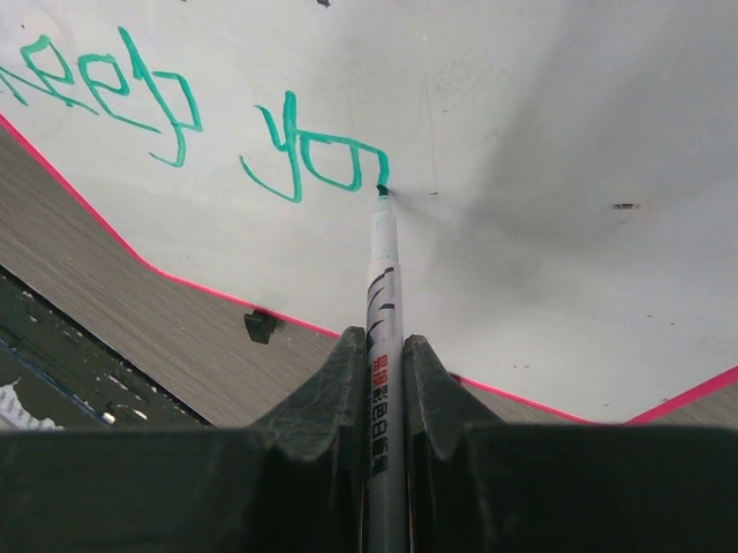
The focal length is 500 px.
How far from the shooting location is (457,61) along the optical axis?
11.9 cm

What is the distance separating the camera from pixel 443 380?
10.1cm

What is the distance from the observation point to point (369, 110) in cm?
14.4

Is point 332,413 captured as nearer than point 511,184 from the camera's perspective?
Yes

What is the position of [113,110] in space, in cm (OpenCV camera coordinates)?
(-9.9, -6.5, 19.9)

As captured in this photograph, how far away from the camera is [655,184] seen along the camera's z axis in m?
0.126

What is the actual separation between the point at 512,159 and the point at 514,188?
1.2cm

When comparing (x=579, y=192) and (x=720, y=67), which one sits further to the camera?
(x=579, y=192)

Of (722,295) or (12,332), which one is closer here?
(722,295)

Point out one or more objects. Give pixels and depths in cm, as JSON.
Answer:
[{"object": "grey marker", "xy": [382, 311], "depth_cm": 13.7}]

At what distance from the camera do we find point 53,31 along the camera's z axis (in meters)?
0.170

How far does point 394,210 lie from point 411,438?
0.106 metres

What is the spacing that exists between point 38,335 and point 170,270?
7.35 inches

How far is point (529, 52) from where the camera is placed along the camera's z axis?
4.29 inches

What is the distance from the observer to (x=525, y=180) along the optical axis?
144 mm

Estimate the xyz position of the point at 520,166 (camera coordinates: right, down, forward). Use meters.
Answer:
(0.043, -0.031, 0.140)

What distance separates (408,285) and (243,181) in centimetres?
8.7

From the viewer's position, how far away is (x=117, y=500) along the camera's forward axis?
32 mm
